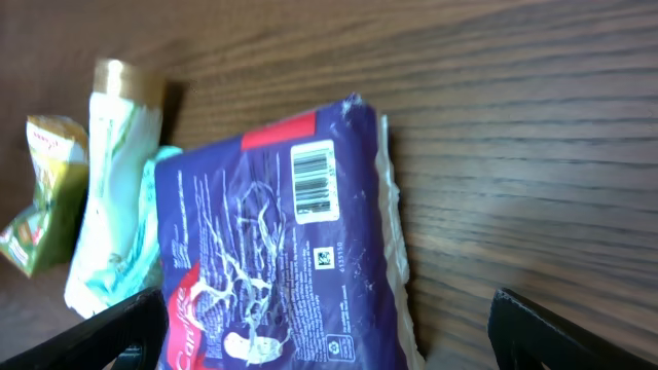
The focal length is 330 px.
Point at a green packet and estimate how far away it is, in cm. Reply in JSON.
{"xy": [39, 235], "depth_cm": 27.7}
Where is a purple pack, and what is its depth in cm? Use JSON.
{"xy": [284, 253], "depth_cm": 13.7}
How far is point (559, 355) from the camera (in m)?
0.067
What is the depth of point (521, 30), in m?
0.160
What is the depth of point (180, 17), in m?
0.286
